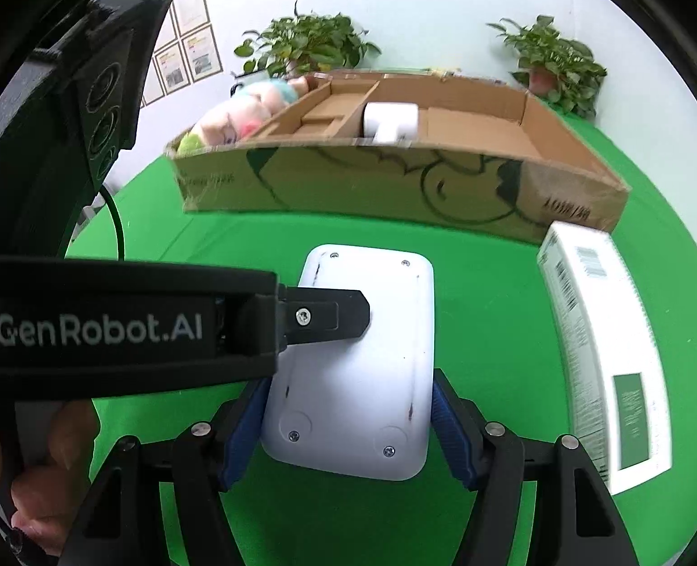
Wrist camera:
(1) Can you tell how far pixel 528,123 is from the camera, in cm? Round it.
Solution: Estimated at 31 centimetres.
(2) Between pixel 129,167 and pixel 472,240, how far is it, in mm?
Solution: Around 2576 millimetres.
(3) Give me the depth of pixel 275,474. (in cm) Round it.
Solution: Roughly 11 centimetres.
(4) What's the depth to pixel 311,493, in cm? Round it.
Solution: Roughly 11 centimetres from the viewpoint.
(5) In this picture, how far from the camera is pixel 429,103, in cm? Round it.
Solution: Its depth is about 37 centimetres.
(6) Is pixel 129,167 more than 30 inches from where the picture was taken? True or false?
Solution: True.
